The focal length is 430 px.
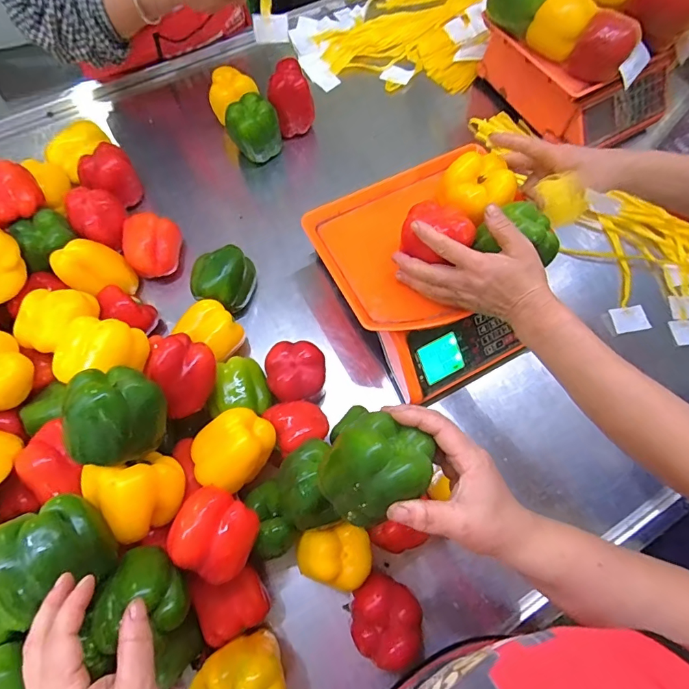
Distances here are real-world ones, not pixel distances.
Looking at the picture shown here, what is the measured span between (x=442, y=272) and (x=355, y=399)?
0.304 metres

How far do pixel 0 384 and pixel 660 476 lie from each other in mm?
670

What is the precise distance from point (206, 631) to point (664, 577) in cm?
42.3

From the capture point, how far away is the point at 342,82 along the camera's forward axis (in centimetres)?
83.2

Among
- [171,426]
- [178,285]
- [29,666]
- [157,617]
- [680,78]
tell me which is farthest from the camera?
[680,78]

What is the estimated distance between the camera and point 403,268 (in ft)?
1.645

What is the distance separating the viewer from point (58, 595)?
0.318 meters

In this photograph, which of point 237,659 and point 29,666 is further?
point 237,659

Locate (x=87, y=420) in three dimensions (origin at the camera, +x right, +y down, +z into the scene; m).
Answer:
(-0.229, 0.068, 0.383)

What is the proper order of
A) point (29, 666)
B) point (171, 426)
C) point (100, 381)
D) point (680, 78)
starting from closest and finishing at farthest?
point (29, 666) → point (100, 381) → point (171, 426) → point (680, 78)

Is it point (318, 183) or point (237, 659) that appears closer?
point (237, 659)

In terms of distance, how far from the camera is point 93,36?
60.8 cm

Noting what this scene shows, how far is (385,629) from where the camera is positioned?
43.6 centimetres

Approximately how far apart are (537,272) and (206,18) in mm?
772

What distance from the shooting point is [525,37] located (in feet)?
2.249

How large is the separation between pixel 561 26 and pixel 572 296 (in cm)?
40.8

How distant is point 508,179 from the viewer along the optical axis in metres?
0.515

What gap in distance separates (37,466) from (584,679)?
19.58 inches

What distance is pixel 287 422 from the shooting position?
0.493m

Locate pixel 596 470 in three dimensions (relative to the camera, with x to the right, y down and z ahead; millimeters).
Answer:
(338, 169, 575)

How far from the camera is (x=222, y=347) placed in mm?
543

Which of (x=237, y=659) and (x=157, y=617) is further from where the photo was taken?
(x=237, y=659)

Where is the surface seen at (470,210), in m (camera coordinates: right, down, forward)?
(0.150, -0.159, 0.510)
